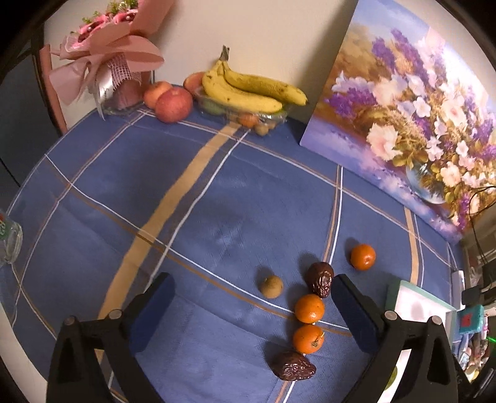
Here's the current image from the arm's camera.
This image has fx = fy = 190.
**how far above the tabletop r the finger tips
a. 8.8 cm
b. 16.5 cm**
a

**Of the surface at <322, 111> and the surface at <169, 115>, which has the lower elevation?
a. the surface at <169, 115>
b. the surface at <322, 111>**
a

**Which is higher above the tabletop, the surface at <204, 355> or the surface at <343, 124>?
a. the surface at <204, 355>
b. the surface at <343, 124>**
b

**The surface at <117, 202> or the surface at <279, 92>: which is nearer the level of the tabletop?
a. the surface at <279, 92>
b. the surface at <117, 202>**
b

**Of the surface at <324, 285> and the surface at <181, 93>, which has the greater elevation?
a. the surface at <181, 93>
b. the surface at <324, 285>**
a

